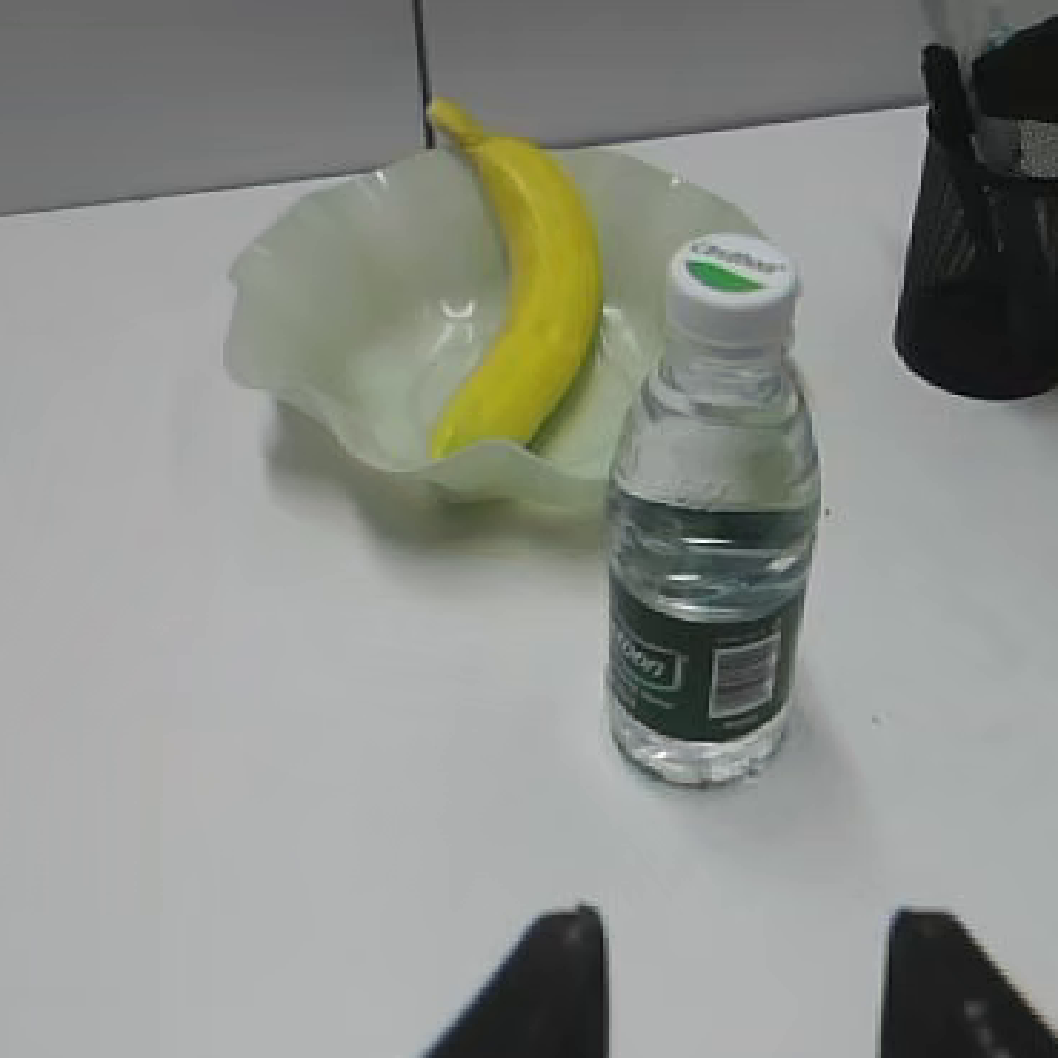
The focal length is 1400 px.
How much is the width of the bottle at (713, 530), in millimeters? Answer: Roughly 56 millimeters.
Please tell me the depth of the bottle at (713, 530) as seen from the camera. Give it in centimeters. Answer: Roughly 36.2 centimeters.
